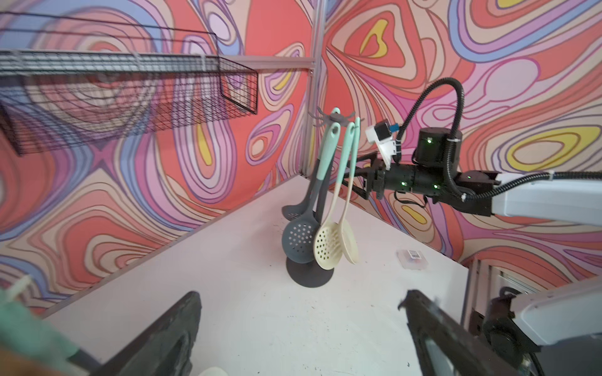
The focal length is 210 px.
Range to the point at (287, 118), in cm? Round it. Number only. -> 86
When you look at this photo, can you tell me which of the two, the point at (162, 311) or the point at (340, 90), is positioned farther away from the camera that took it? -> point at (340, 90)
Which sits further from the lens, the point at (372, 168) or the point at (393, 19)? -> point at (393, 19)
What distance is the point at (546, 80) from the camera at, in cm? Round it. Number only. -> 47
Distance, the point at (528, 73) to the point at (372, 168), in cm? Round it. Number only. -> 43
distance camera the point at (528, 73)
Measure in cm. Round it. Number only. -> 48
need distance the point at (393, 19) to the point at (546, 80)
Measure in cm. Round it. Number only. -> 40
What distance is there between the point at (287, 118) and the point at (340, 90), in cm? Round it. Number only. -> 23
